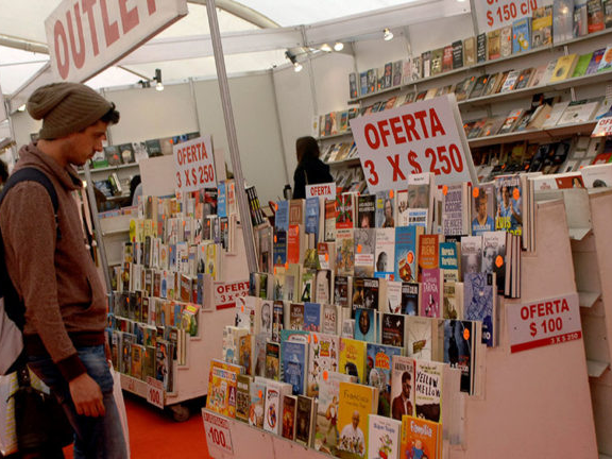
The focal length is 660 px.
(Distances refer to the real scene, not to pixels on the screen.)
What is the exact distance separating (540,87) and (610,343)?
344 centimetres

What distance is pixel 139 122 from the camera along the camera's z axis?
8678 mm

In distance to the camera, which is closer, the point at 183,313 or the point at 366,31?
the point at 183,313

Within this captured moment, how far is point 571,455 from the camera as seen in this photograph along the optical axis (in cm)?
231

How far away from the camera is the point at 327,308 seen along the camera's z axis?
2.54 meters

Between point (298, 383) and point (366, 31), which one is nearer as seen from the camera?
point (298, 383)

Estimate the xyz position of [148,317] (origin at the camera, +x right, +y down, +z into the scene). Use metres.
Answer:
(-1.04, 0.58, 4.35)

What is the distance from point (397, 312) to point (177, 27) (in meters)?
9.01

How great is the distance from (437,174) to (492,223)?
16.9 inches

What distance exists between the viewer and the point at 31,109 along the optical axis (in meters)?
1.76

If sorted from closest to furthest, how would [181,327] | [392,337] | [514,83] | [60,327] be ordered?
[60,327] < [392,337] < [181,327] < [514,83]

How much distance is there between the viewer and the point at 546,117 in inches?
213

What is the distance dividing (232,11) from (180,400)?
22.5 feet

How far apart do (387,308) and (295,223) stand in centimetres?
68

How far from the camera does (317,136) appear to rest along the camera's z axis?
8.09 metres

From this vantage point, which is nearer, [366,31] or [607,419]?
[607,419]

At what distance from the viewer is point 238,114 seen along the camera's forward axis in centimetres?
911

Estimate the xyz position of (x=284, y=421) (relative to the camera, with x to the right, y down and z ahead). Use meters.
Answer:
(-0.08, 0.73, 2.53)

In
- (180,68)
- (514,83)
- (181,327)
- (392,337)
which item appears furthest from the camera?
(180,68)

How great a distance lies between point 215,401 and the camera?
9.55 ft

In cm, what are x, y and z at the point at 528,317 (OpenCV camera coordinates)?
(73, 29, 220)

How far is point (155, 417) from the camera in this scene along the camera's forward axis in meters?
4.18

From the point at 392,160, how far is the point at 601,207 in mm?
808
